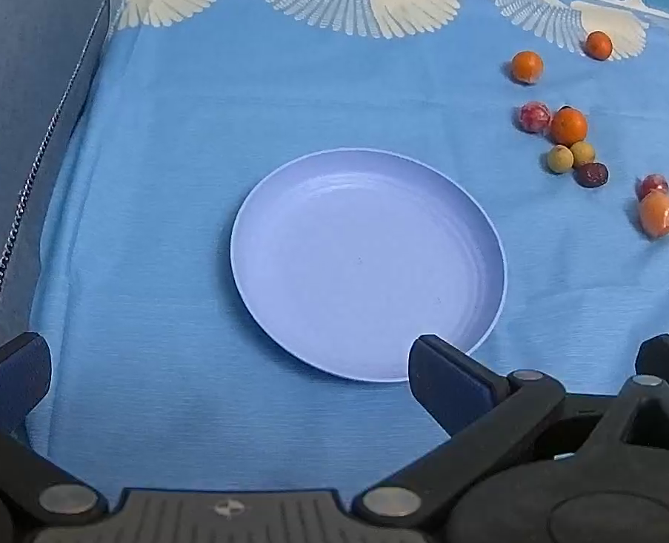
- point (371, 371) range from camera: 35 centimeters
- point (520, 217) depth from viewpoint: 45 centimeters
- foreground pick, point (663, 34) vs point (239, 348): point (239, 348)
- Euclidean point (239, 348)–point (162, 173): 17 centimeters
